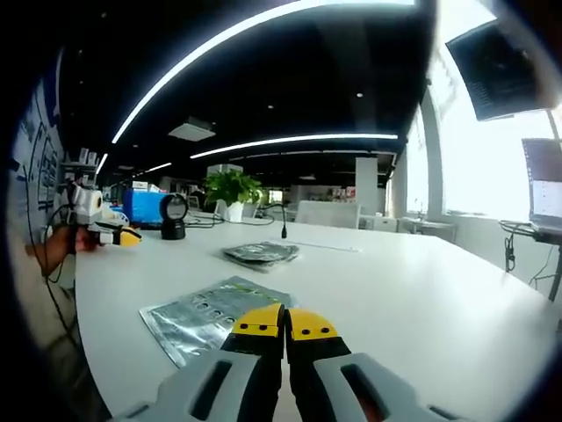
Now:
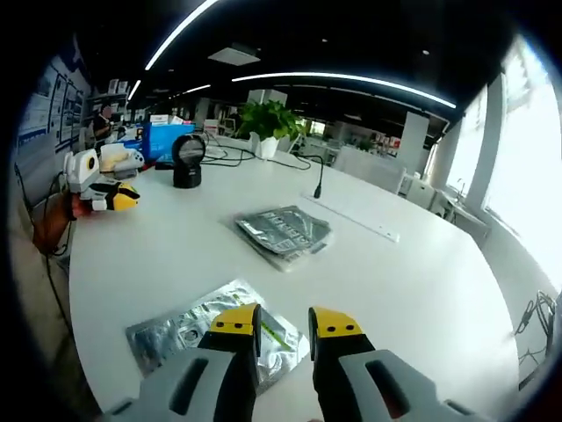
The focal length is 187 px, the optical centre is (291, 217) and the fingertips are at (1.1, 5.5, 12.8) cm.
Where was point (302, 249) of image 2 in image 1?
[279, 260]
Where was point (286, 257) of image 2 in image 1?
[268, 264]
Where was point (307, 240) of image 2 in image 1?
[282, 255]
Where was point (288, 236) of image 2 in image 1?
[266, 254]
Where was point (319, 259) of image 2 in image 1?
[294, 265]
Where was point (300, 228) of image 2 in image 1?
[275, 250]
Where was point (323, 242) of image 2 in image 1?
[294, 255]
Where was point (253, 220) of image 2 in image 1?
[236, 249]
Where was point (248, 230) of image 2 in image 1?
[235, 254]
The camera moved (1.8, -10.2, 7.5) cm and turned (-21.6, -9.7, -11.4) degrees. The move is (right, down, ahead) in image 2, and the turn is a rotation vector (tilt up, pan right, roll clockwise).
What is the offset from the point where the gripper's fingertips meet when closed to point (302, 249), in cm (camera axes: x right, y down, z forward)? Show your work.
Match in image 1: (279, 260)
Lens distortion: small
Without the rotation = (279, 260) rotated by (21.6, 9.7, 11.4) degrees = (310, 189)
Disparity in y = 189 - 249 = -60 px
Pixels from centre = 189 - 217 = -28 px
Depth = (focal length * move down - pixels from centre * move ahead) / disparity = (187 * (-10.2) - (-28) * 7.5) / (-60) = (-1907.4 - (-210)) / (-60) = -1697.4 / (-60) = 28.3 cm
Right of the camera = (x - centre x) * depth / focal length = (302 - 291) * 28.3 / 187 = 1.7 cm
Down from the camera = (y - centre y) * depth / focal length = (249 - 217) * 28.3 / 187 = 4.8 cm
From the fingertips = (right, down, depth) - fingertips = (1.7, 4.8, 28.3) - (1.1, 5.5, 12.8) = (0.6, -0.7, 15.5) cm
Between the fingers? no
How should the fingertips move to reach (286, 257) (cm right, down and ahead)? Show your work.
Match in image 1: (268, 264)
Lens distortion: small
Without the rotation = (268, 264) rotated by (21.6, 9.7, 11.4) degrees = (298, 190)
Disparity in y = 190 - 257 = -67 px
Pixels from centre = 190 - 217 = -27 px
Depth = (focal length * move down - pixels from centre * move ahead) / disparity = (187 * (-10.2) - (-27) * 7.5) / (-67) = (-1907.4 - (-202.5)) / (-67) = -1704.9 / (-67) = 25.4 cm
Right of the camera = (x - centre x) * depth / focal length = (286 - 291) * 25.4 / 187 = -0.7 cm
Down from the camera = (y - centre y) * depth / focal length = (257 - 217) * 25.4 / 187 = 5.4 cm
From the fingertips = (right, down, depth) - fingertips = (-0.7, 5.4, 25.4) - (1.1, 5.5, 12.8) = (-1.8, -0.1, 12.6) cm
Between the fingers? no
